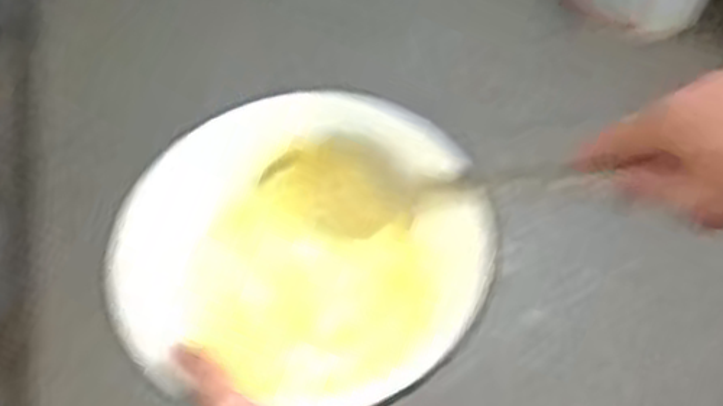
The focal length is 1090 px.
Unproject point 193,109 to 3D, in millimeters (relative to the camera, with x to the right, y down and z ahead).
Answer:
(-332, -185, 2146)

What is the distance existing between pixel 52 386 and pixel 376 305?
967 mm

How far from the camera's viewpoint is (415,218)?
66.0cm

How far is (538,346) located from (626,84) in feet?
2.183

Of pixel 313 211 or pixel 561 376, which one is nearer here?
pixel 313 211

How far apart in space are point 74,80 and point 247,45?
329mm

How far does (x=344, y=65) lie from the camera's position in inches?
82.62

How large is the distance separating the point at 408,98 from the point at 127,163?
563 mm

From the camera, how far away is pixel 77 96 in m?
2.033

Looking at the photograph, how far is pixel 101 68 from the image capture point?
203.1cm

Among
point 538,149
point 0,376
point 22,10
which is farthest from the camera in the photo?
point 538,149

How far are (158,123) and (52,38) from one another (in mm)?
299

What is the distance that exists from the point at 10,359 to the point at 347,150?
3.102 ft

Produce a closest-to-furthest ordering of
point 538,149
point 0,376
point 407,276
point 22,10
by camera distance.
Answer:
point 407,276, point 0,376, point 22,10, point 538,149

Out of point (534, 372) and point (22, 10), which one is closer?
point (534, 372)

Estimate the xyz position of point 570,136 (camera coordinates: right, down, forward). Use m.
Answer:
(0.398, -0.127, 2.062)

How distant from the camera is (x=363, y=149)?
2.181ft

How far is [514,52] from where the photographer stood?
6.487 feet

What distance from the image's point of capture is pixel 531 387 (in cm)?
147.3

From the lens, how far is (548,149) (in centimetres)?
207.4

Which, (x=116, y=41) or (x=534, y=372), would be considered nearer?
(x=534, y=372)

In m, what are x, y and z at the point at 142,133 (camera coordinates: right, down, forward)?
(-0.430, -0.136, 2.141)

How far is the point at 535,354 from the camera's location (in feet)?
4.861
